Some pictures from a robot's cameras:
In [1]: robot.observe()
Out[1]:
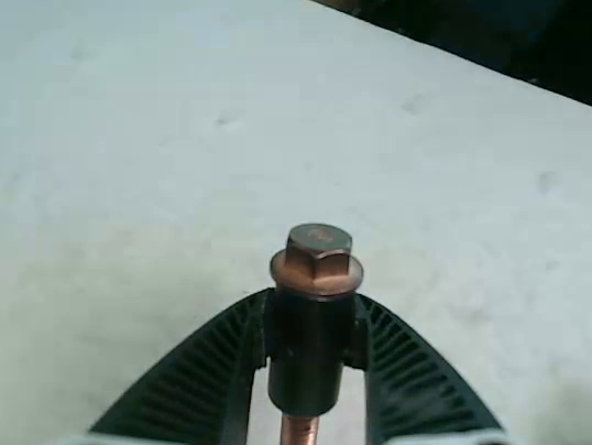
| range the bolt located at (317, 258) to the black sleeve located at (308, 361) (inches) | 1.1 |
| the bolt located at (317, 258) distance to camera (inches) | 4.4 |
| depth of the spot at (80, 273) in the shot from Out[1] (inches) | 9.7 |
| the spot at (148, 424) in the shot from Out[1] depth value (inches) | 3.3 |
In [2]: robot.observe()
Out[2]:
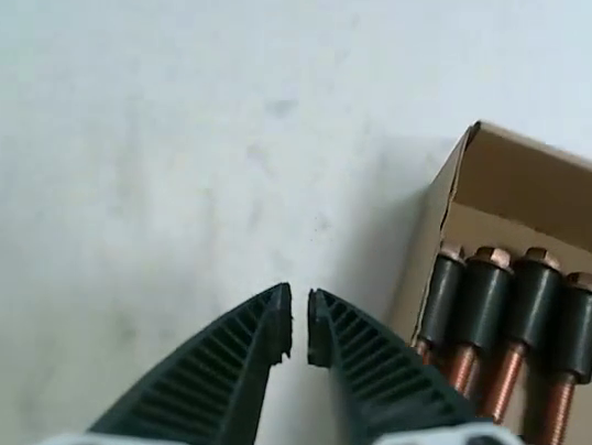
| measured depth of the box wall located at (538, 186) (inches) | 8.4 |
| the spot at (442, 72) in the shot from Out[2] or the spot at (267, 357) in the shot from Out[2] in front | spot at (267, 357) in the shot from Out[2] |
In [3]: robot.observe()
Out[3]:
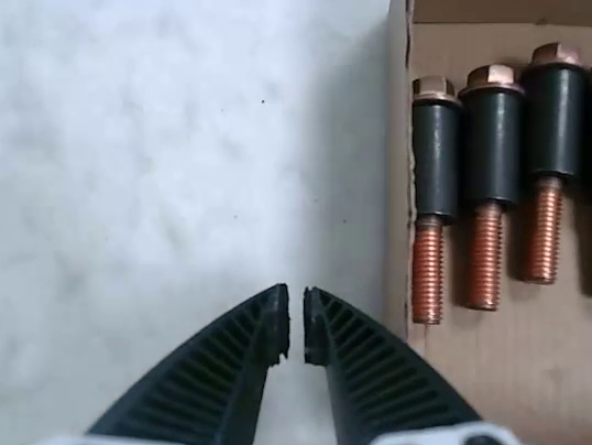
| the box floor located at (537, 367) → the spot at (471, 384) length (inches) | 1.0 |
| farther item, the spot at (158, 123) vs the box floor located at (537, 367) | spot at (158, 123) |
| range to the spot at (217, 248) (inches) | 7.9 |
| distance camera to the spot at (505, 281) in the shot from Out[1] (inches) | 10.7 |
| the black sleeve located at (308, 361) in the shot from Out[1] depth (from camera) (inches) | 4.8 |
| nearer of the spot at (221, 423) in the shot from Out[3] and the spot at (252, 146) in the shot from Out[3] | spot at (221, 423) in the shot from Out[3] |
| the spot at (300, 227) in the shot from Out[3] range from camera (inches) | 7.9 |
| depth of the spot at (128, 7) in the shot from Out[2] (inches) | 10.9 |
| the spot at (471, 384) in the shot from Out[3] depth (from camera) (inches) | 7.3 |
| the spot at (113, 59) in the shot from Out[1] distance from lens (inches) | 15.0 |
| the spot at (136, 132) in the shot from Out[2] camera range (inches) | 9.4 |
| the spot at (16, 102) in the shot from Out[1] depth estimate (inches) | 13.1 |
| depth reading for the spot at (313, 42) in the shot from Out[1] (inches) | 17.5 |
